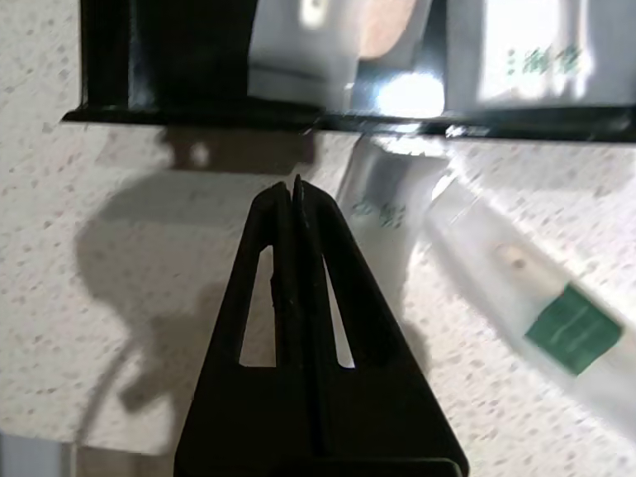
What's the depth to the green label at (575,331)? Looks like 21.1 centimetres.
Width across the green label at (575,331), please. Somewhere near 2.8 centimetres.
